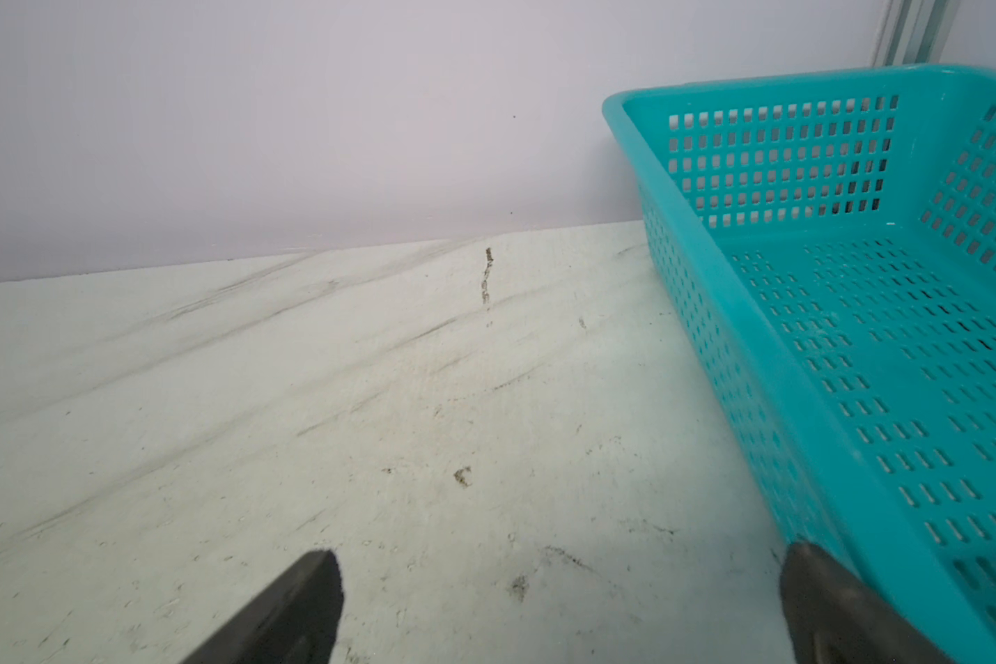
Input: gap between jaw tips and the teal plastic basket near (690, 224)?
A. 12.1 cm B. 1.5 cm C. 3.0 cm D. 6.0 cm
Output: A.
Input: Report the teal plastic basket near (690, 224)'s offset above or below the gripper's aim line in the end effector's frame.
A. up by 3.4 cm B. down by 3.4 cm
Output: A.
